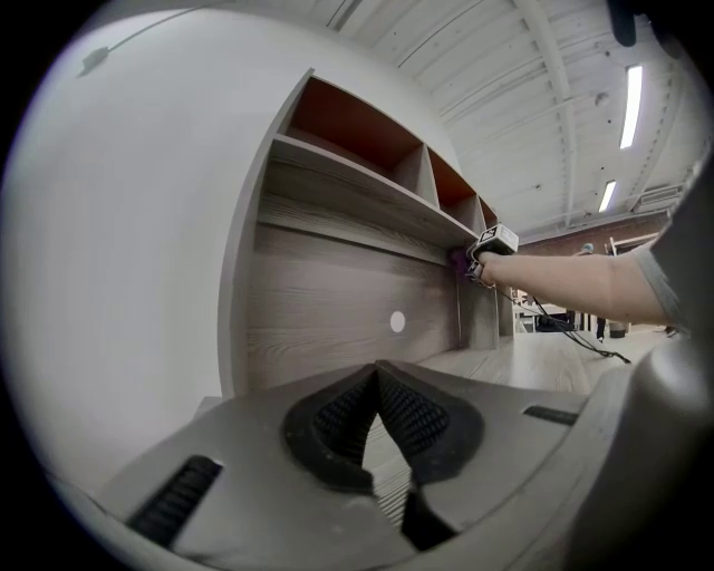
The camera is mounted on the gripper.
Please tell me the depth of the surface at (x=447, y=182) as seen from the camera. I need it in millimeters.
Close to 471 millimeters.
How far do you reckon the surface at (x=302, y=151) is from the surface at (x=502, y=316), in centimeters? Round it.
About 83 centimeters.
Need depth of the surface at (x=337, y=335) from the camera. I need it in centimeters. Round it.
Depth: 30 centimeters.
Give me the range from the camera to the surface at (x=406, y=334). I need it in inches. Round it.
Roughly 16 inches from the viewpoint.
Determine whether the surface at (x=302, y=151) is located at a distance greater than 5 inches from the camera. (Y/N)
Y
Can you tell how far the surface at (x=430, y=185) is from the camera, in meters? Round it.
Its depth is about 0.32 meters.
